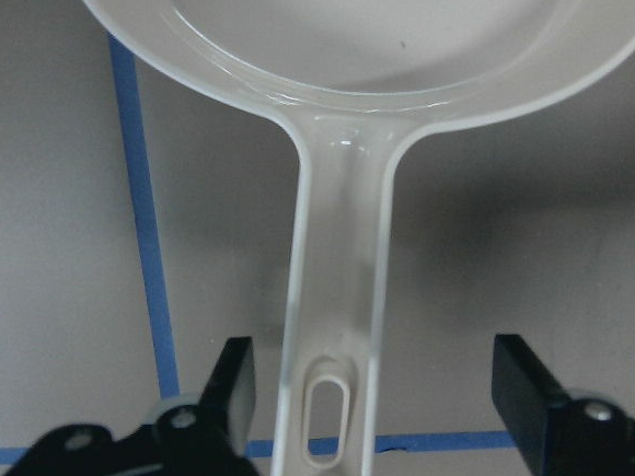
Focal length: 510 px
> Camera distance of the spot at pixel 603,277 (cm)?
That's 23.5 cm.
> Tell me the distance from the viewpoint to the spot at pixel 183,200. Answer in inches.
I'd say 9.3 in.
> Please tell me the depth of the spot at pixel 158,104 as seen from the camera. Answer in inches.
Depth: 8.9 in.
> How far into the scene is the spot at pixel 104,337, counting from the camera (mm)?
255 mm or so.
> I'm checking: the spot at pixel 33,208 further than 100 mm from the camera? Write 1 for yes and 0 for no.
1
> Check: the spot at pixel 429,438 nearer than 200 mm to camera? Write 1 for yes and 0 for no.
0
